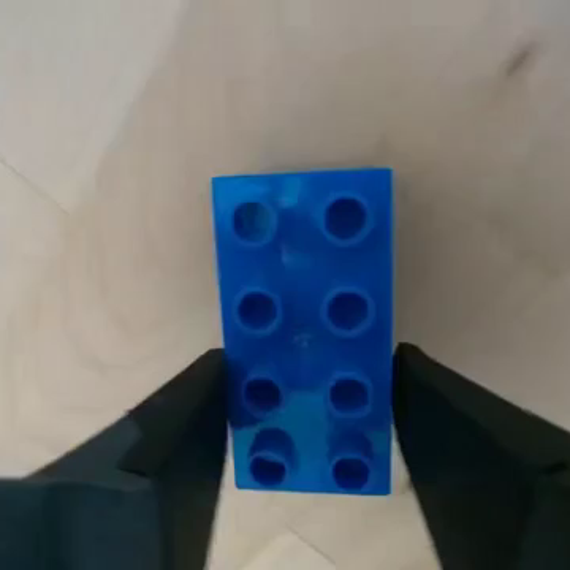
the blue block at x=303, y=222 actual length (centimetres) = 6.3
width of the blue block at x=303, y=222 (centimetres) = 3.2
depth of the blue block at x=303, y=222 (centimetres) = 9.2
